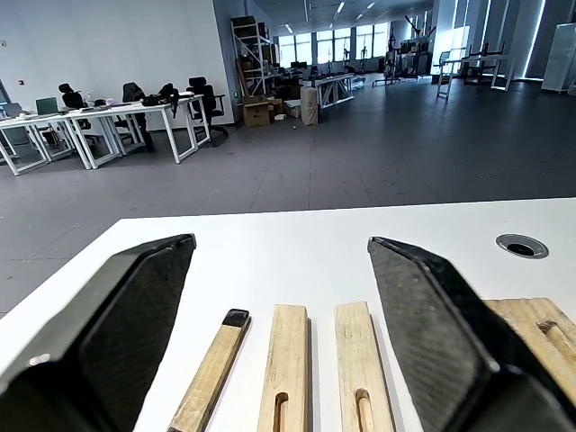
> Who's farther from the camera here, the thin black-tipped crossbar @ <212, 368> or the point at <327, 232>?
A: the point at <327, 232>
B: the thin black-tipped crossbar @ <212, 368>
A
> Is it the case that the point at <521, 292> is closer to the camera than the point at <236, 375>?
A: Yes
B: No
B
> Any idea how far the point at <521, 292> is from the thin black-tipped crossbar @ <212, 368>?
A: 22 cm
B: 14 cm
C: 35 cm
C
> Based on this photo, what's the distance between the point at <443, 268> and the point at <563, 297>?
A: 74 cm
B: 36 cm
C: 52 cm
D: 106 cm
B
> Which has the lower depth value, the point at <207, 316> or the point at <296, 364>?
A: the point at <207, 316>
B: the point at <296, 364>
B
